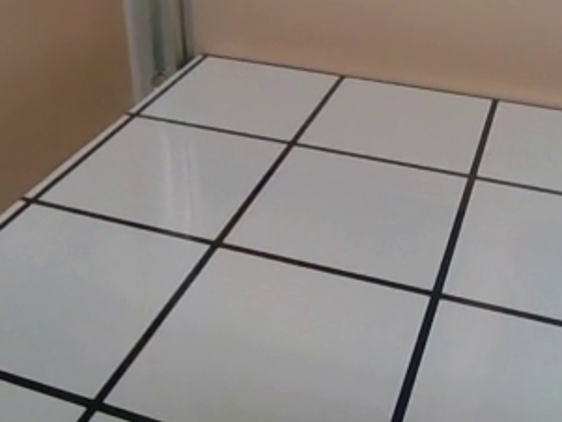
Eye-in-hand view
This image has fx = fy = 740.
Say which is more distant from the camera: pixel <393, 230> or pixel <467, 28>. pixel <467, 28>
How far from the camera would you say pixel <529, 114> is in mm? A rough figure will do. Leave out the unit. 446
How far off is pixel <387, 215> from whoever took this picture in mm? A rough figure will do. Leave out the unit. 355
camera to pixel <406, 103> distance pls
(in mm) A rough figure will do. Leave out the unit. 459
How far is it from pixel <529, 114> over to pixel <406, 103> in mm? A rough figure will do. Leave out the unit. 75
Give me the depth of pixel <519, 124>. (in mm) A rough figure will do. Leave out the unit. 434
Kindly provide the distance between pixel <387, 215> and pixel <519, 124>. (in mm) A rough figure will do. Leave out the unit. 131
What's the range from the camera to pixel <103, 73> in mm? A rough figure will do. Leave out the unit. 497
